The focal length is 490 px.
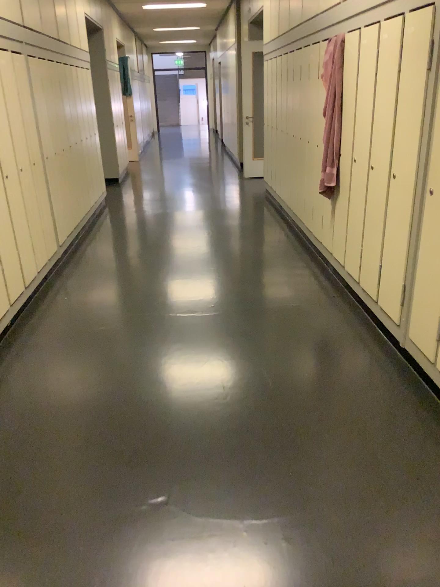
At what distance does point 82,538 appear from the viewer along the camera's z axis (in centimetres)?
172

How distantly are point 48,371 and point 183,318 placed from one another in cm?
97

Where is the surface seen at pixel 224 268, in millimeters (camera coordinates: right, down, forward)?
(48, -164, 4258)

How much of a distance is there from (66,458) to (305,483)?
1.01 meters

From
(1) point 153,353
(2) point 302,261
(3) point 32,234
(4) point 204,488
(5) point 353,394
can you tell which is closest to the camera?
(4) point 204,488

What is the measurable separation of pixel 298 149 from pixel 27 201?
2.60 meters

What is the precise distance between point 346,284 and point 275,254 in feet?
3.29

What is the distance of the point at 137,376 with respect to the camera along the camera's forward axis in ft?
8.82

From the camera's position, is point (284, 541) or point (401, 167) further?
point (401, 167)

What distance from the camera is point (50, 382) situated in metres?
2.65

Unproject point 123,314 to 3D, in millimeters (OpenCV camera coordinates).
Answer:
(-672, 191, 3441)

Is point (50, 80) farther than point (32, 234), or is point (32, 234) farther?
point (50, 80)

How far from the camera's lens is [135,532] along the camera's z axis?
174 cm

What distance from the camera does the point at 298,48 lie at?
15.0 feet

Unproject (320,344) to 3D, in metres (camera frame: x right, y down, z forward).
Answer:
(0.61, 0.34, 2.93)

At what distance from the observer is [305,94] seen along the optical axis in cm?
445

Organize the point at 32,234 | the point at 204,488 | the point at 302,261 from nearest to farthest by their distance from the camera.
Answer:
the point at 204,488 < the point at 32,234 < the point at 302,261

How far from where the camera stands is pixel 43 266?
156 inches

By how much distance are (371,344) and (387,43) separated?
1672 mm

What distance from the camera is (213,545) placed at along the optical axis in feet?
5.45

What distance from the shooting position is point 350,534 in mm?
1688

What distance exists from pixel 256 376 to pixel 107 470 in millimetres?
950

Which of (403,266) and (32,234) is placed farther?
(32,234)
